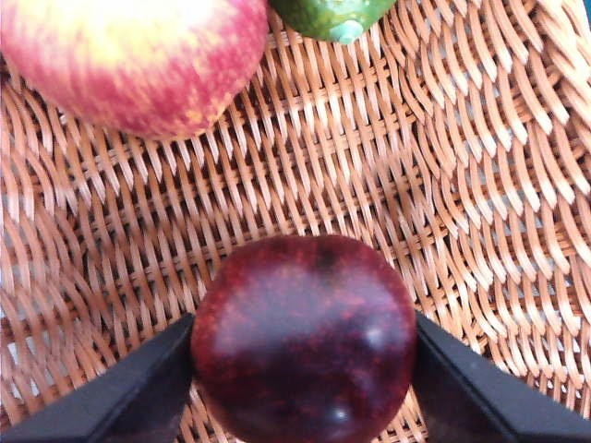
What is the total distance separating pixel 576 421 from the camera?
69 millimetres

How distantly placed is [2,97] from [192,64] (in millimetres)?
82

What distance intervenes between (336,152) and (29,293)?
0.368 ft

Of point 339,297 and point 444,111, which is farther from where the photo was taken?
point 444,111

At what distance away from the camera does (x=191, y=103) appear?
0.355ft

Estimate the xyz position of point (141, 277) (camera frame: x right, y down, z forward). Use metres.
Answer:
(-0.057, 0.020, 0.150)

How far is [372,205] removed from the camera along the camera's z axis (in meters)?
0.16

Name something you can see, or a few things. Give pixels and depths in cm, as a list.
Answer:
- plum (305,337): 9.2 cm

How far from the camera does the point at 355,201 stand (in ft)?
0.53

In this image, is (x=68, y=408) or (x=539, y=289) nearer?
(x=68, y=408)

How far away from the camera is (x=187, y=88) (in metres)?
0.10

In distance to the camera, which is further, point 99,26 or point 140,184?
point 140,184

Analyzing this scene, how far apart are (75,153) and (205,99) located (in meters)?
0.07

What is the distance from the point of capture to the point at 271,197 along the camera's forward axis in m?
0.16

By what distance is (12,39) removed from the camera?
0.09m

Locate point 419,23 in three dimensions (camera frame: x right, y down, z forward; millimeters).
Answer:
(41, -69, 147)

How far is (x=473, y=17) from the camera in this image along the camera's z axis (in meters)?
0.13

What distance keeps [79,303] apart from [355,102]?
121mm
